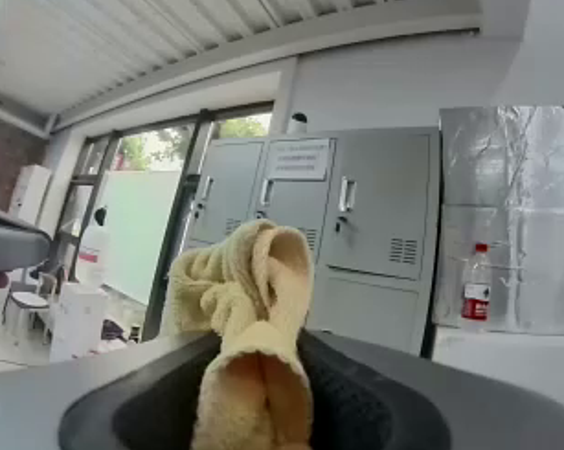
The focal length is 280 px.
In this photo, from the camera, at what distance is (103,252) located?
1.972m

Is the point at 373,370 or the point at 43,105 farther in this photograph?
the point at 43,105

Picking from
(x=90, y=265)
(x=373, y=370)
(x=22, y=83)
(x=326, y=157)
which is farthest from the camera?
(x=22, y=83)

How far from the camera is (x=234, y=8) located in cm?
154.8

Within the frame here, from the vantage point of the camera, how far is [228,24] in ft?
5.616

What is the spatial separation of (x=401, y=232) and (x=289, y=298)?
719 mm

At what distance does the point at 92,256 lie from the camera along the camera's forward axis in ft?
6.209

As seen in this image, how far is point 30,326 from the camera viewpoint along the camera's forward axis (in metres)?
2.360

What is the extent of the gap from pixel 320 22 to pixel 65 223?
4184 mm

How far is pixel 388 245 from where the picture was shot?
755 mm

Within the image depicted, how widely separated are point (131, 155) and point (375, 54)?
292.0 centimetres

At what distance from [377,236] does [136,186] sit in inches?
108.26

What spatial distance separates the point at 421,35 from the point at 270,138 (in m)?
1.158

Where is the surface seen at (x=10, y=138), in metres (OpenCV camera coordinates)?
(-4.630, -1.364, 3.317)

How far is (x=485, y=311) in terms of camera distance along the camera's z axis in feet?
2.015

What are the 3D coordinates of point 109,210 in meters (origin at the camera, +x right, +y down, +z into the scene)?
(-2.045, -0.141, 2.929)

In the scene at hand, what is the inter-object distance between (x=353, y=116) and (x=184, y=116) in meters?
1.918

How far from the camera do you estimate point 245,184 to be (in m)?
1.040

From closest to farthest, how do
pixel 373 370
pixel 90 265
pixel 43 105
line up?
pixel 373 370, pixel 90 265, pixel 43 105

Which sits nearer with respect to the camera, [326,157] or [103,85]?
[326,157]

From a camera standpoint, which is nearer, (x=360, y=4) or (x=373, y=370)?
(x=373, y=370)

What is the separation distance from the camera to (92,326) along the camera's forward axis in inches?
72.63

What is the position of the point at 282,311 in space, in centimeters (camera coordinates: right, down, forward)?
(0.0, 3.2, 10.2)
